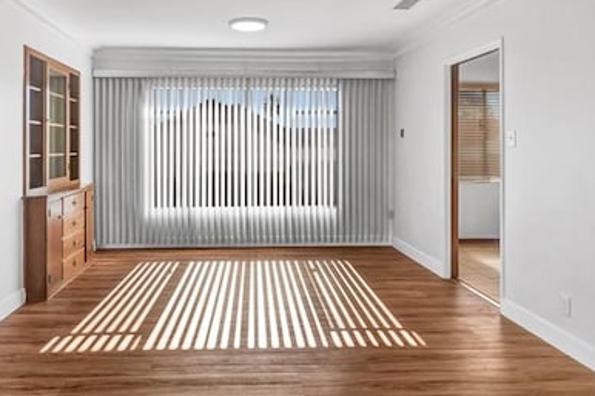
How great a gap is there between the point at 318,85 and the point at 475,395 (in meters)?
4.92

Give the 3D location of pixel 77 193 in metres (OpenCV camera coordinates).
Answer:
(-2.32, -0.05, 5.57)

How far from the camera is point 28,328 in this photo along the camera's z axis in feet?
12.9

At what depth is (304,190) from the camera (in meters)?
7.42

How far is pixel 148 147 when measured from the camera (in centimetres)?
704

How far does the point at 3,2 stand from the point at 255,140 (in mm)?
3802

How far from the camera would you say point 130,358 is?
3.47m

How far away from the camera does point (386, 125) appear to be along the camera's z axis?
745cm

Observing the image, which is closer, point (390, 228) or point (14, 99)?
point (14, 99)

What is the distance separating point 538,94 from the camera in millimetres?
3941

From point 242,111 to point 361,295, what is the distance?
125 inches

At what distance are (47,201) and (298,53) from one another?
384 centimetres

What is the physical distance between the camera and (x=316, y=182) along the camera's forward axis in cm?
743

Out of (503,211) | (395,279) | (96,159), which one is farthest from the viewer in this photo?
(96,159)

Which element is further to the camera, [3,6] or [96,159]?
[96,159]

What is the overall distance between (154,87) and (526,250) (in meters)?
4.84

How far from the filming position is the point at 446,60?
5475 millimetres

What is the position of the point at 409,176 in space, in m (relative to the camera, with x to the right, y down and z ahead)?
(1.34, -0.28, 6.79)

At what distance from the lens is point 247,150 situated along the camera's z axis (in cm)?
724

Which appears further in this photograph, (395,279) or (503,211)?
(395,279)

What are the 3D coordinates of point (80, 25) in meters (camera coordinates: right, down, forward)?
(-2.25, -1.79, 5.34)

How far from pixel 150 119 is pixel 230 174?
129 cm

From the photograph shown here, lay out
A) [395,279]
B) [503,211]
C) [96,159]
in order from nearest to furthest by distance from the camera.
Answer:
[503,211]
[395,279]
[96,159]
